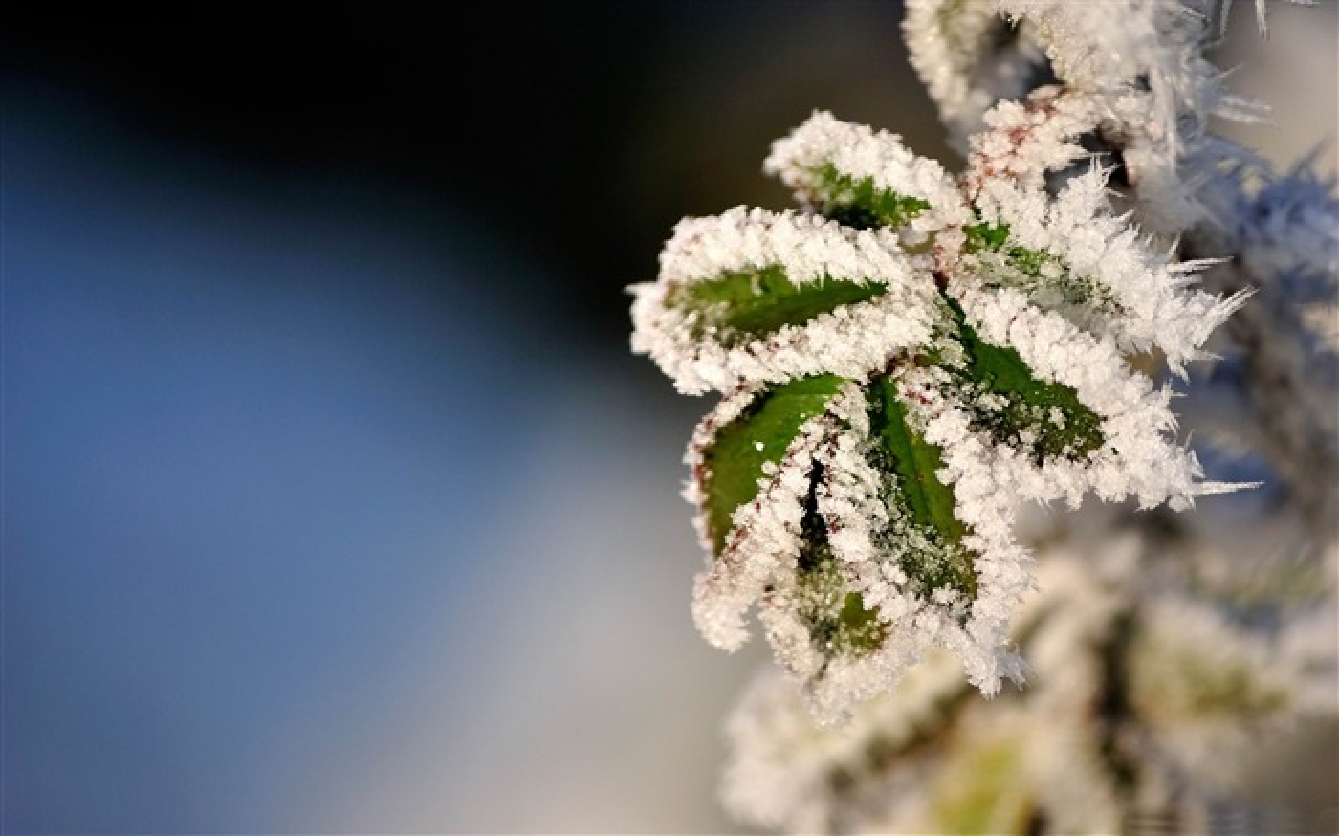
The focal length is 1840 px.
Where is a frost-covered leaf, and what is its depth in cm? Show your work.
Location: (779, 299)
Edge pixels: (634, 310), (932, 291)
Span in the image = sqrt((932 - 634)^2 + (310 - 291)^2) = 299 px
Actual span ≈ 2.1 cm
Distance = focal length * actual span / span in the image = 1840 * 2.1 / 299 = 12.9 cm
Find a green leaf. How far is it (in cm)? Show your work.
Location: (919, 498)
Edge pixels: (877, 381), (968, 597)
Span in the image = sqrt((968 - 877)^2 + (597 - 381)^2) = 234 px
Actual span ≈ 1.5 cm
Distance = focal length * actual span / span in the image = 1840 * 1.5 / 234 = 11.8 cm
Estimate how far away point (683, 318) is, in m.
0.129
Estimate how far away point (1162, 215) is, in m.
0.144
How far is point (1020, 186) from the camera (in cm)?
12.8
